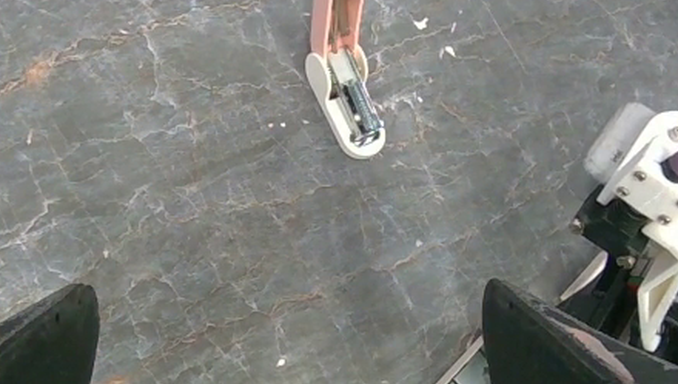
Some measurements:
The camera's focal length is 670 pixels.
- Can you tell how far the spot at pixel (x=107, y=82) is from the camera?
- 13.9 in or so.
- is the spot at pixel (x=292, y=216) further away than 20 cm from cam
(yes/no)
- Yes
